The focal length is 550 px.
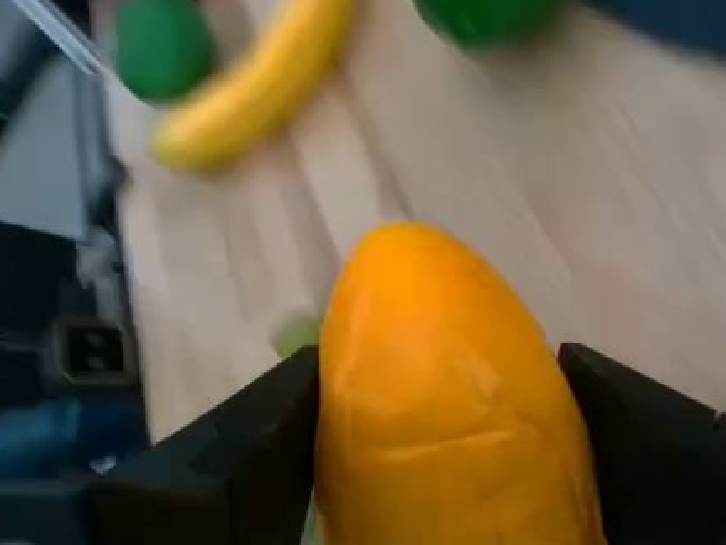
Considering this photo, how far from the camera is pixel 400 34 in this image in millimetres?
274

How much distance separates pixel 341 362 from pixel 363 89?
0.738 ft

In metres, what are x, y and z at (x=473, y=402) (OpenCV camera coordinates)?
(0.016, 0.019, 0.078)

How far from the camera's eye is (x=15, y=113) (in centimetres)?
67.1

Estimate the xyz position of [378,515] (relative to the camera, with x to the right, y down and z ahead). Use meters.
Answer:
(0.002, 0.035, 0.078)

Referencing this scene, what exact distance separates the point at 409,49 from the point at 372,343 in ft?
0.72

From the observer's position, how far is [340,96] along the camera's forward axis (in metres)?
0.30

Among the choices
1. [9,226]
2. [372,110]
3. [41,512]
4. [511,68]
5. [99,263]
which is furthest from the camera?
[9,226]

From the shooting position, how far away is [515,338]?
85mm

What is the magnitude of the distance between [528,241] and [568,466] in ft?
0.46

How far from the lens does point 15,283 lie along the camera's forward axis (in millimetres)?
2132

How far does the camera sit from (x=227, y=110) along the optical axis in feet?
1.01

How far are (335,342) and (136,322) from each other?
0.34 meters

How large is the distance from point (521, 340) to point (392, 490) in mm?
30

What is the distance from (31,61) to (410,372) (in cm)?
71.6

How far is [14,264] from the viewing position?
2.17 meters

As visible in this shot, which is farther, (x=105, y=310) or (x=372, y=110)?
(x=105, y=310)

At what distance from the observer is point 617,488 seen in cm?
8.0

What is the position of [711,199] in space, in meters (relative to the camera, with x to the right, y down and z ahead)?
(0.112, -0.023, 0.168)

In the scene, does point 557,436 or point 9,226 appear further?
point 9,226

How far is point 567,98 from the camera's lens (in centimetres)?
20.8

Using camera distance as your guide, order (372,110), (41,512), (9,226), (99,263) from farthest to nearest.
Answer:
(9,226) → (99,263) → (372,110) → (41,512)

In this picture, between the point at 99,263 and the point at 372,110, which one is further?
the point at 99,263
